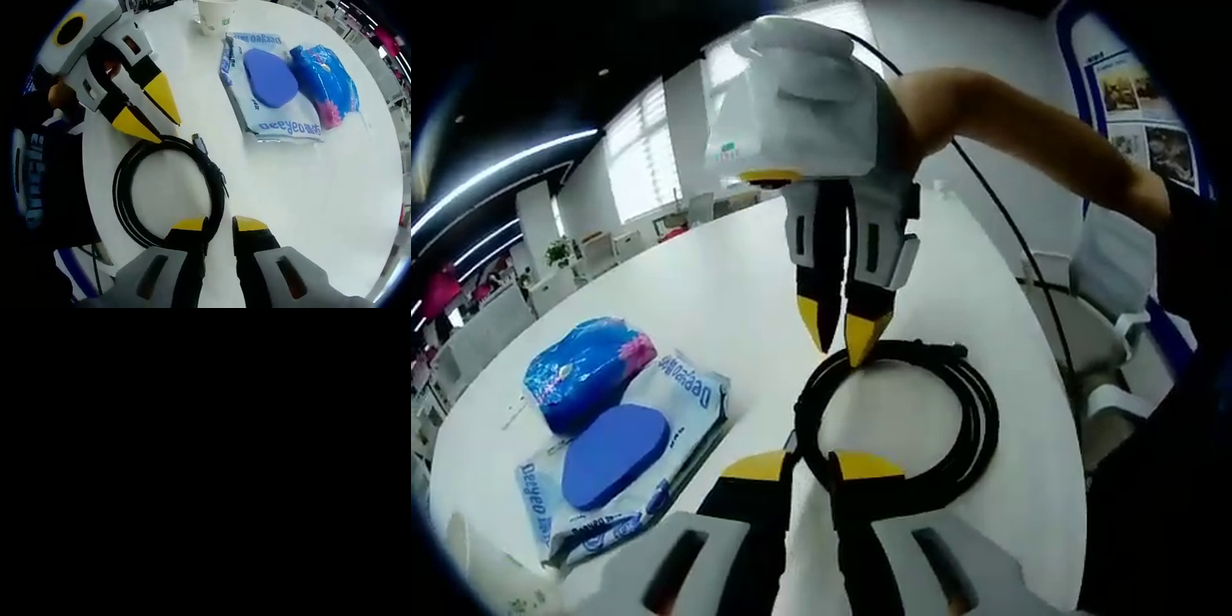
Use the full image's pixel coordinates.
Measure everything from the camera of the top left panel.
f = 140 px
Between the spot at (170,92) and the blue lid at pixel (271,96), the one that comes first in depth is the spot at (170,92).
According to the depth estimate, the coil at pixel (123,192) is 0.130 metres from the camera.
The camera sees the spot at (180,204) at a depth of 0.137 metres.
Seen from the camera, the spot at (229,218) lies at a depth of 0.136 metres.
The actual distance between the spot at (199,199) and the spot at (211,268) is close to 0.092 metres.
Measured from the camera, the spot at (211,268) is 0.124 metres away.
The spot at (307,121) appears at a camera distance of 0.142 metres.
